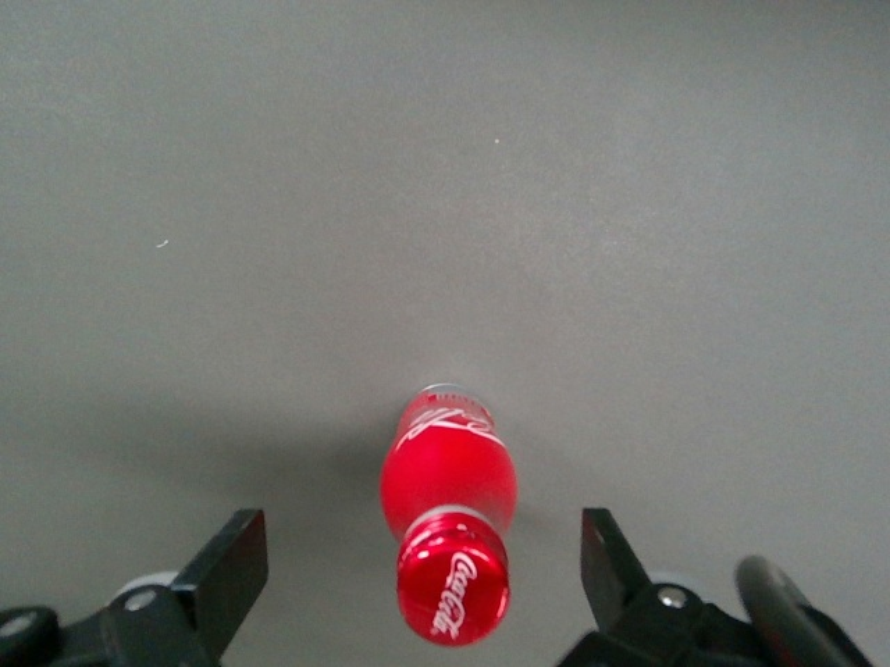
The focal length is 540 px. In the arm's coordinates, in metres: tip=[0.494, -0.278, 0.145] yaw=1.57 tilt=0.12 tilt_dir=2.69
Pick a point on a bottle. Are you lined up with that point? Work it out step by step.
Bottle: at (449, 475)
Spot straight below the gripper: (417, 518)
Offset right in the image ≈ 0.009 m
Offset up in the image ≈ 0.014 m
Image right, in the arm's axes = (cos(yaw), sin(yaw)) = (cos(1.57), sin(1.57)) = (0.001, 1.000)
Image up, in the arm's axes = (-sin(yaw), cos(yaw)) = (-1.000, 0.001)
Move = offset right × image right + offset up × image up = 0.009 × (0.001, 1.000) + 0.014 × (-1.000, 0.001) = (-0.014, 0.009) m
Target = tip + move = (0.494, -0.278) + (-0.014, 0.009) = (0.480, -0.269) m
Distance to move = √((-0.014)² + 0.009²) = 0.017 m
Lined up (within 0.02 m)? 0.017 < 0.02, so yes
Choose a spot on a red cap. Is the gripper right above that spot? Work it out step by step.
Red cap: at (452, 555)
Spot straight below the gripper: (417, 518)
Offset right in the image ≈ 0.008 m
Offset up in the image ≈ 0.009 m (measured parallel to the ground, though from here the point appears below the landing spot)
Image right, in the arm's axes = (cos(yaw), sin(yaw)) = (cos(1.57), sin(1.57)) = (0.001, 1.000)
Image up, in the arm's axes = (-sin(yaw), cos(yaw)) = (-1.000, 0.001)
Move = offset right × image right + offset up × image up = 0.008 × (0.001, 1.000) + 0.009 × (-1.000, 0.001) = (-0.009, 0.008) m
Target = tip + move = (0.494, -0.278) + (-0.009, 0.008) = (0.485, -0.270) m
Distance to move = √((-0.009)² + 0.008²) = 0.012 m
Lined up (within 0.02 m)? 0.012 < 0.02, so yes
